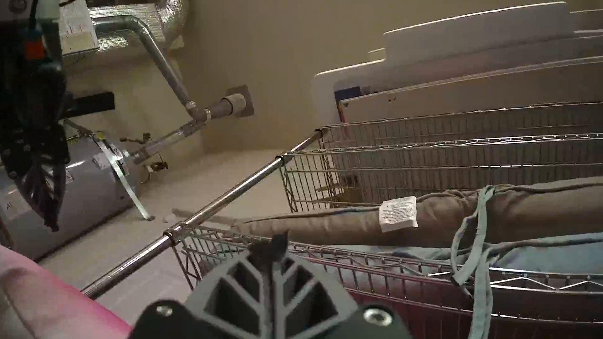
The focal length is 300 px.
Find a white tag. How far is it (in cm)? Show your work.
Position in the image: (396, 214)
Edge pixels: (379, 216), (416, 211)
Apparent span = √((416 − 379)² + (216 − 211)²) = 37 px
Real span ≈ 5.2 cm
Distance = focal length × real span / apparent span = 300 × 5.2 / 37 = 42.2 cm
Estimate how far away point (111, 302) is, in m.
1.313
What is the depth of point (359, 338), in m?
0.067
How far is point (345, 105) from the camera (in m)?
0.959
